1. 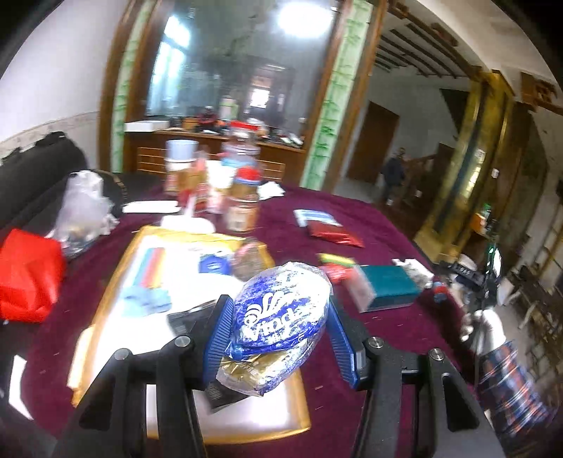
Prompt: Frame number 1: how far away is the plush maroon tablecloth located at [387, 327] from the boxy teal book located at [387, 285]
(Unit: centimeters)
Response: 7.9 centimetres.

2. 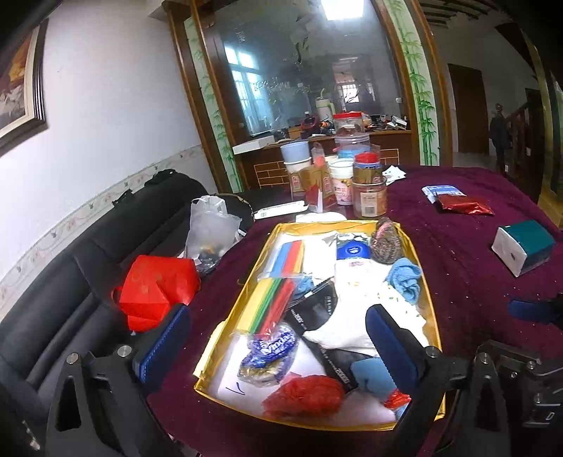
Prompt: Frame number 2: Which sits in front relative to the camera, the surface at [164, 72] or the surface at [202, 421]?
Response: The surface at [202, 421].

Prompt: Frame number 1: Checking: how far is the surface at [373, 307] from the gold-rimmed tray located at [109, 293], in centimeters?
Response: 41.5 centimetres.

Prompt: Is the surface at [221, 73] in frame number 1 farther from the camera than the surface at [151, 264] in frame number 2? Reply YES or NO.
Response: YES.

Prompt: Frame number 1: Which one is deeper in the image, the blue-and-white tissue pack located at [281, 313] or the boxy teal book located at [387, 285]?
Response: The boxy teal book.

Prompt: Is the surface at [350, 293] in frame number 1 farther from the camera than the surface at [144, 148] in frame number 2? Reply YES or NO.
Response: NO.

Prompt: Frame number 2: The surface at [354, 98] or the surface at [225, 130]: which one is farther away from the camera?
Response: The surface at [225, 130].

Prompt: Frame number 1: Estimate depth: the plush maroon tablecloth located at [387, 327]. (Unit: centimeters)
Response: 33.8 centimetres.

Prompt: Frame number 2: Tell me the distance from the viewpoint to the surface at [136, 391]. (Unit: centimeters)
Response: 4.3 centimetres.

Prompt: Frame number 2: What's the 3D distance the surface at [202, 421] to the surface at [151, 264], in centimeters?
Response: 74.4 centimetres.

